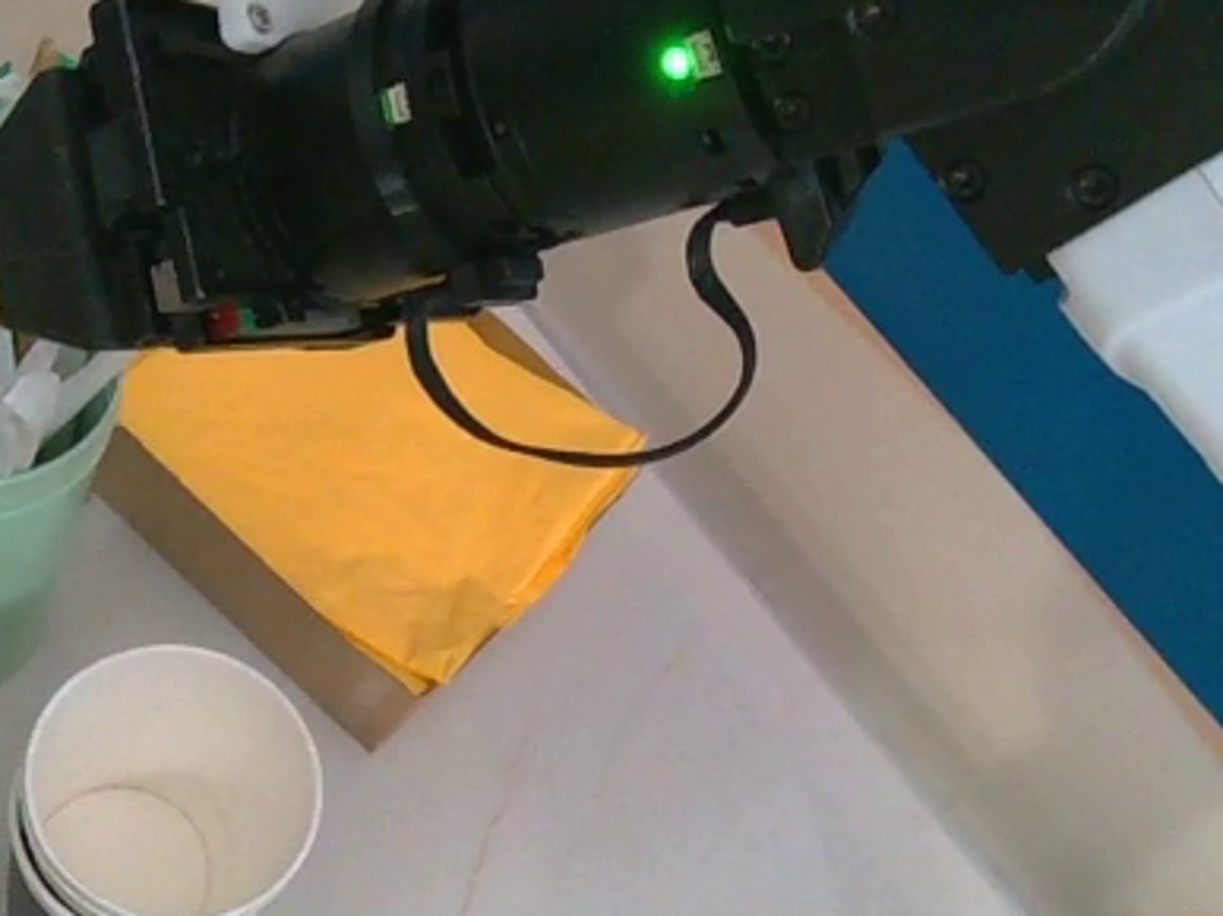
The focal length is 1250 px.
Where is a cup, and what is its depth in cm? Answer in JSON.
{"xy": [169, 781], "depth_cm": 43.9}
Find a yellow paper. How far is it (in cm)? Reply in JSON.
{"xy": [415, 535], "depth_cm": 57.5}
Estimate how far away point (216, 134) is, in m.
0.246
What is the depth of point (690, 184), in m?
0.210
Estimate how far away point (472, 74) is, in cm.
21.7
